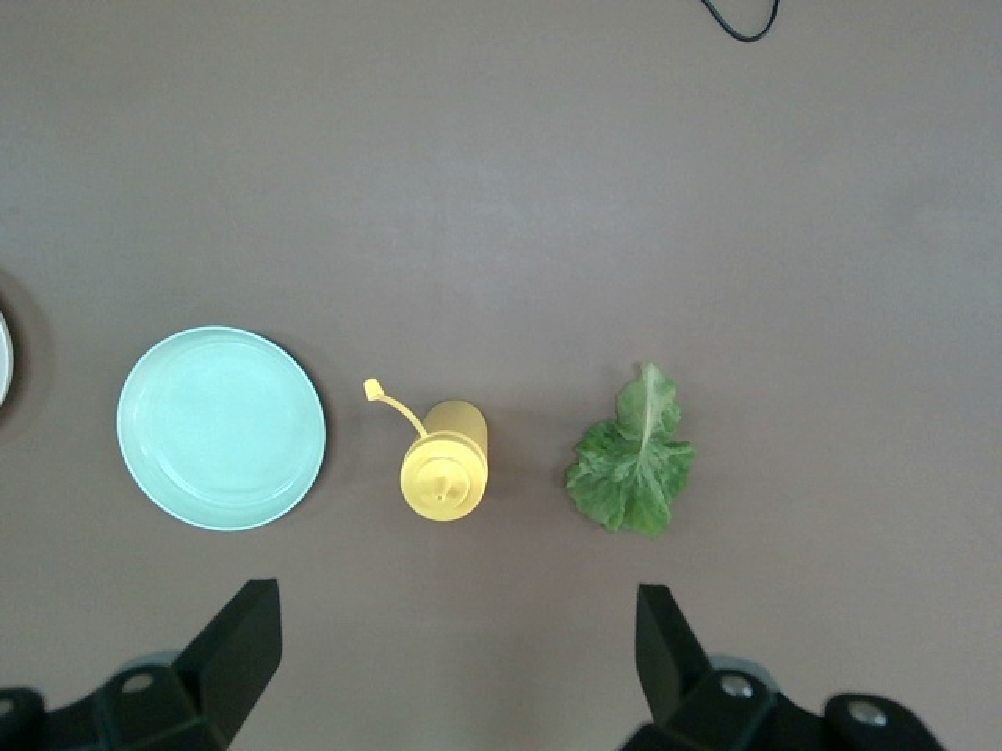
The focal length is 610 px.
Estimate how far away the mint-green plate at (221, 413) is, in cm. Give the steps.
Actual size: about 19.8 cm
Edges: (118, 428), (324, 428)
Size in the image = 324 - 118 = 206 px
Distance = focal length * actual size / size in the image = 610 * 19.8 / 206 = 58.6 cm
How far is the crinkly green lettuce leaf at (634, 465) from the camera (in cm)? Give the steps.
Actual size: about 13.6 cm
Edges: (599, 522), (674, 403)
Size in the image = sqrt((674 - 599)^2 + (522 - 403)^2) = 141 px
Distance = focal length * actual size / size in the image = 610 * 13.6 / 141 = 58.8 cm
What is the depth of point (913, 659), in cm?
62.3
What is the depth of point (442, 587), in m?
0.619
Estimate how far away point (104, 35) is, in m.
0.548
